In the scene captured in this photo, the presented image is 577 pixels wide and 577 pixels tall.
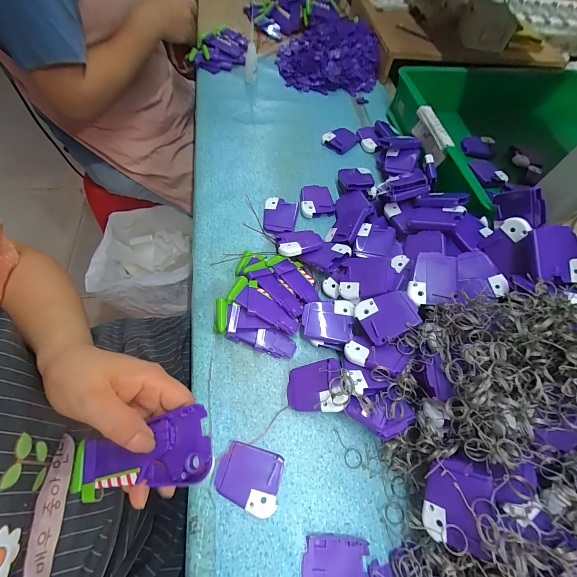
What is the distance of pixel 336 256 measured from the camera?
0.379m

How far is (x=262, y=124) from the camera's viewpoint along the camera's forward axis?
554 millimetres

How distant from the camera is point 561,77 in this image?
566mm

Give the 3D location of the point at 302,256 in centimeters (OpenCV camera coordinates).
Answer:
(1.8, -4.3, 38.7)

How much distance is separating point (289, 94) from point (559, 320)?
2.015ft

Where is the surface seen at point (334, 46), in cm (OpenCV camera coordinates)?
(9.5, -49.8, 59.5)

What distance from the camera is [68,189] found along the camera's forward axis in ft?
4.600

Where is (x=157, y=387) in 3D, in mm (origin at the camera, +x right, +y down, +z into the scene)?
(-105, 79, 231)

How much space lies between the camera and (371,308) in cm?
32.5

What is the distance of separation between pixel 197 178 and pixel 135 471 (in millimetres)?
419

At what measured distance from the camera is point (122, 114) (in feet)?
2.190

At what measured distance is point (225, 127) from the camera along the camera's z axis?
1.823ft

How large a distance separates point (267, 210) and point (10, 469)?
377 millimetres

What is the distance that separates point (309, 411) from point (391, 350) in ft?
0.355

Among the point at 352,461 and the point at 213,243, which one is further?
the point at 213,243

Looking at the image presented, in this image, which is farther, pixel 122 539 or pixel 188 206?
pixel 188 206

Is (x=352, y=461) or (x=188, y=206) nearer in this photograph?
(x=352, y=461)

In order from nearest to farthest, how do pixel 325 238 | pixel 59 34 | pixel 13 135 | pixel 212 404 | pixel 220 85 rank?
pixel 212 404 → pixel 325 238 → pixel 59 34 → pixel 220 85 → pixel 13 135

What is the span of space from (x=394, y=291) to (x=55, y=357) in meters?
0.321

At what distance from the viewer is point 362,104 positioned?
58.2cm

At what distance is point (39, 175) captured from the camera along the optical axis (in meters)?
1.364

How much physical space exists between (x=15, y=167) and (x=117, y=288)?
117.9cm

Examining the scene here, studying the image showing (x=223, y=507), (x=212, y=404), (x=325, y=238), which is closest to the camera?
(x=223, y=507)
